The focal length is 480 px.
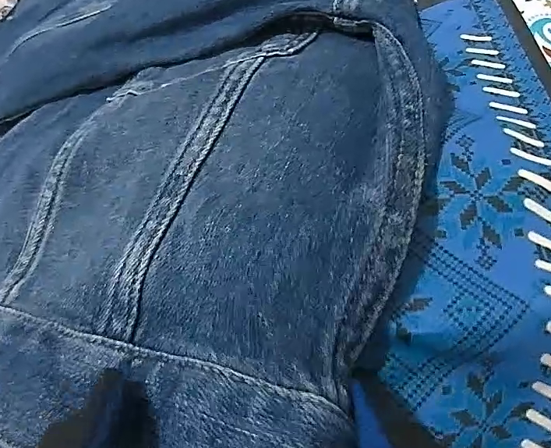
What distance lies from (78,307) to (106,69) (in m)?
0.18

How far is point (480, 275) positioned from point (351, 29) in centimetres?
12.9

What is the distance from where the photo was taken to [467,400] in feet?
0.37

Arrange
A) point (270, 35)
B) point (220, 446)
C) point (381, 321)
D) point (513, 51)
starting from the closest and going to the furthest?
1. point (220, 446)
2. point (381, 321)
3. point (513, 51)
4. point (270, 35)

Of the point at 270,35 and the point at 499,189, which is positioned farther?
the point at 270,35

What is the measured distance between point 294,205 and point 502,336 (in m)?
0.07

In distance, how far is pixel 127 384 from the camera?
0.339 ft

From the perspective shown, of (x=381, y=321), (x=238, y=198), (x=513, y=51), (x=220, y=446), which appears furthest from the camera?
(x=513, y=51)

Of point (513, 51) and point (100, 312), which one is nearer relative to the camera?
point (100, 312)

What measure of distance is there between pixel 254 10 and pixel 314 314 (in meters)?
0.18

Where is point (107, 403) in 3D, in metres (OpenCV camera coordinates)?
(-0.035, 0.037, 0.092)

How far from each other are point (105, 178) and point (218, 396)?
0.11 metres

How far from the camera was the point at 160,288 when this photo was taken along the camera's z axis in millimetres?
130

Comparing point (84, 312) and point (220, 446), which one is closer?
point (220, 446)

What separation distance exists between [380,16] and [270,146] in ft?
0.30

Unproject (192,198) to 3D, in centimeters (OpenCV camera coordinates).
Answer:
(-2.6, -0.8, 15.0)

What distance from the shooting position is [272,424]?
9.4 cm

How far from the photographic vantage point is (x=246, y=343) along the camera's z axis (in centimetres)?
10.9

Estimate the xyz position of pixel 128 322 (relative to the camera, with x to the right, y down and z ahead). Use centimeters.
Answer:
(-4.1, 2.7, 12.7)

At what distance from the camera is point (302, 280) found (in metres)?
0.11

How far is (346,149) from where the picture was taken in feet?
0.48

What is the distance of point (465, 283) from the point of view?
0.12m

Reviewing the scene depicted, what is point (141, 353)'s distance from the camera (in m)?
0.12
